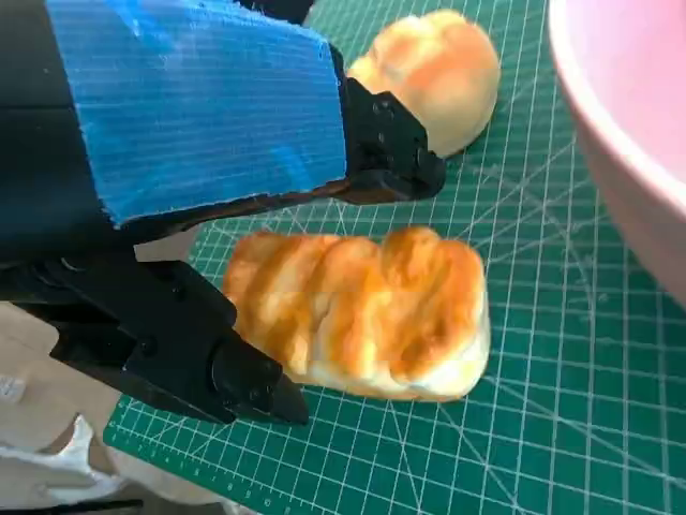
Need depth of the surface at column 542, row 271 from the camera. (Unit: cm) It's roughly 16.3 cm from the lens.
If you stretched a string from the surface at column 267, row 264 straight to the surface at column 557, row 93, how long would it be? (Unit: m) 0.162 m
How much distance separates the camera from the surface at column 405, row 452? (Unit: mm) Roughly 150 mm from the viewpoint.
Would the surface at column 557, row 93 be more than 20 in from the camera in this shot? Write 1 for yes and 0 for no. 0
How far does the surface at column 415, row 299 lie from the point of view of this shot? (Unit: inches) 5.3 in or so.
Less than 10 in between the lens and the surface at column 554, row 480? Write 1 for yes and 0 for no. 1
